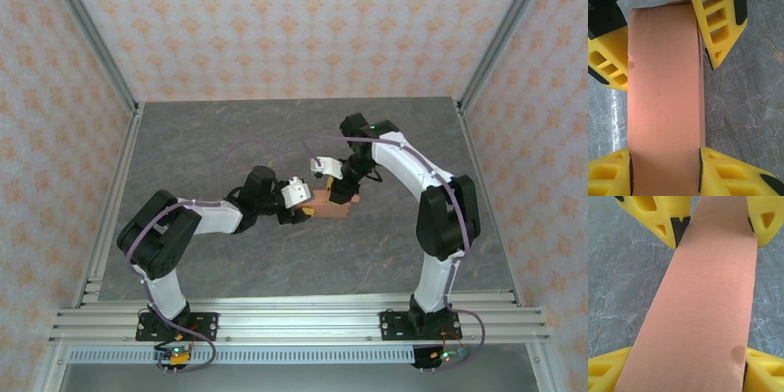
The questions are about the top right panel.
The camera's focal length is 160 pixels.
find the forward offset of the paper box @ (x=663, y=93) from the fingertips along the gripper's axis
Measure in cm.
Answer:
1.4 cm
